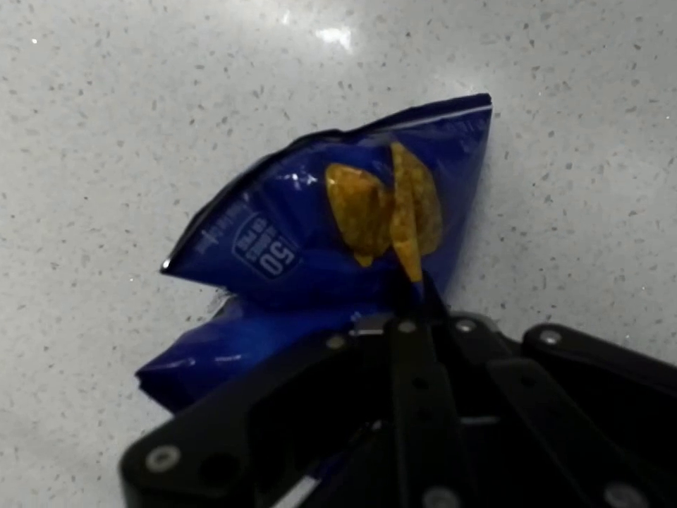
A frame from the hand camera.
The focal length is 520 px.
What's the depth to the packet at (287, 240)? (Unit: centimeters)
Looks like 14.5 centimeters.
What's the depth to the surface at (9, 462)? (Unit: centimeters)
Looks like 23.4 centimeters.
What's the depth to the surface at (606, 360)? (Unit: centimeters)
Looks like 11.4 centimeters.
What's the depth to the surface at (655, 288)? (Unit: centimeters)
Looks like 21.6 centimeters.
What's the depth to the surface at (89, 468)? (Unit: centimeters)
Looks like 23.2 centimeters.
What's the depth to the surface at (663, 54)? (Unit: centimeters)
Looks like 20.7 centimeters.
